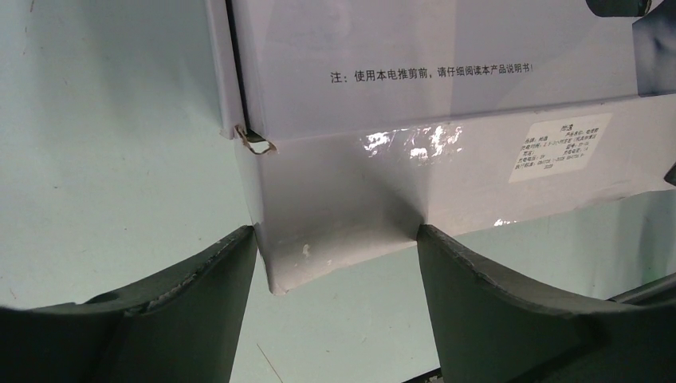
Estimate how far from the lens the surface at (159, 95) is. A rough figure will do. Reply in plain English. Looks like 18cm.
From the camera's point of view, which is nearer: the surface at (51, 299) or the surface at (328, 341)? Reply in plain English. Looks like the surface at (51, 299).
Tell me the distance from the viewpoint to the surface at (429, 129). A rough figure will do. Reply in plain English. 12cm.
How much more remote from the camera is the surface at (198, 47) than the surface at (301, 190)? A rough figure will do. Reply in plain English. by 6cm
